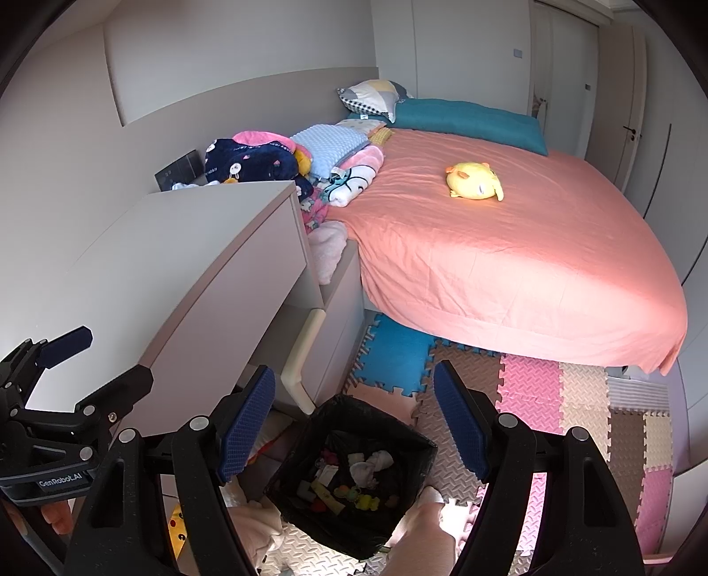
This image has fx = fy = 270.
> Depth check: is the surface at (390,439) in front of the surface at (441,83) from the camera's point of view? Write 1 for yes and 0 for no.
1
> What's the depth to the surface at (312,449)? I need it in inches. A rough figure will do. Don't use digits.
twenty-eight inches
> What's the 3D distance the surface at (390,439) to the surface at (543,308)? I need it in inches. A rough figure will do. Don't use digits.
twenty-five inches
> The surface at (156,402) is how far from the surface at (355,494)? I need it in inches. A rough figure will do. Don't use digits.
twenty-seven inches
